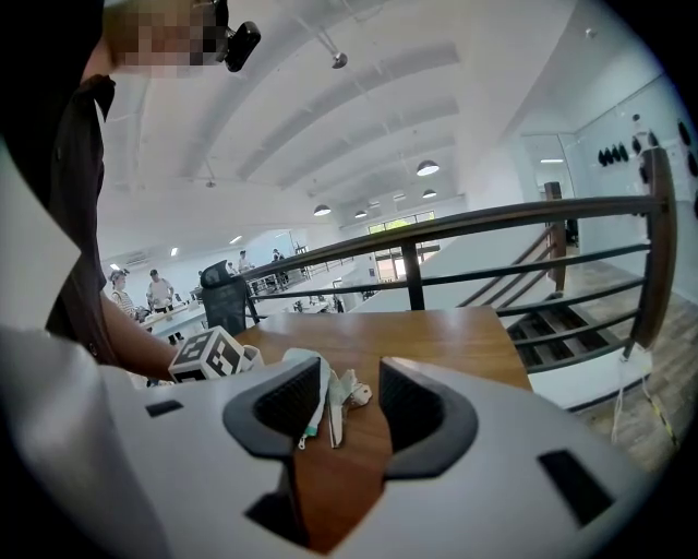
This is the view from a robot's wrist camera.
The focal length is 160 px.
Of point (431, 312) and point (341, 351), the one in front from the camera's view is point (341, 351).
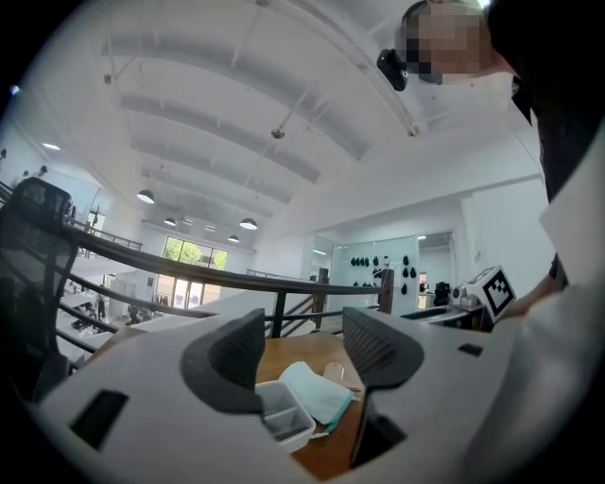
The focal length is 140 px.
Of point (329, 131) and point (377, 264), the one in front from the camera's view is point (329, 131).
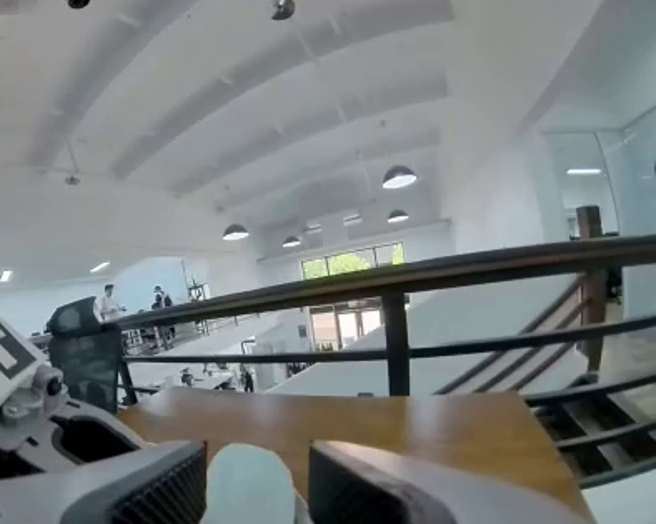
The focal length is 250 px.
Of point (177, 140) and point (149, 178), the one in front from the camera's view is point (177, 140).
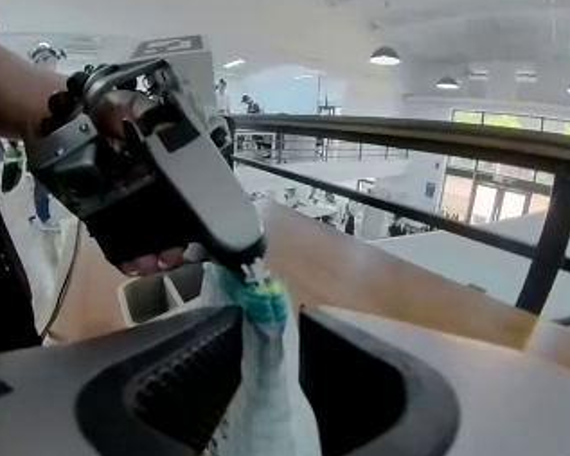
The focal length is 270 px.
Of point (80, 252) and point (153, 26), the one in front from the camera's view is point (80, 252).
